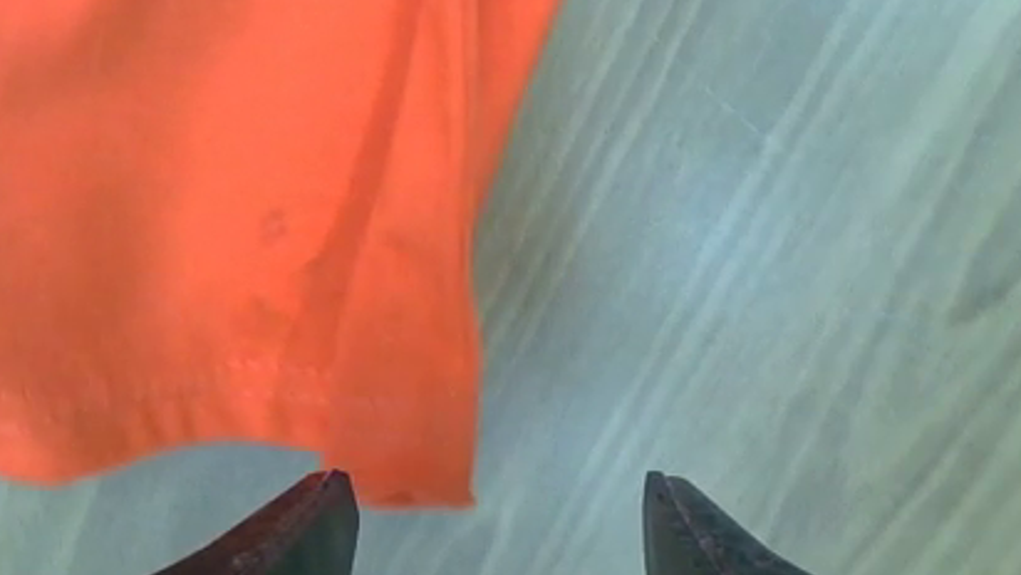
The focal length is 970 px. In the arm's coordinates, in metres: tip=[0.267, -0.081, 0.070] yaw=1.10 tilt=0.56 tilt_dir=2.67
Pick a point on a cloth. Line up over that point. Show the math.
Cloth: pixel (157, 60)
Going straight down, the gripper lands at: (507, 374)
Error right in the picture ≈ -0.059 m
Error up in the picture ≈ 0.063 m
Picture right, in the arm's axes = (cos(yaw), sin(yaw)) = (cos(1.10), sin(1.10)) = (0.454, 0.891)
Picture up, in the arm's axes = (-sin(yaw), cos(yaw)) = (-0.891, 0.454)
Move = error right * picture right + error up * picture up = -0.059 * (0.454, 0.891) + 0.063 * (-0.891, 0.454) = (-0.083, -0.024) m
Goal = tip + move = (0.267, -0.081) + (-0.083, -0.024) = (0.184, -0.105) m
Length of the move = sqrt((-0.083)^2 + (-0.024)^2) = 0.086 m
Already lined up (within 0.02 m)? 0.086 >= 0.02, so no
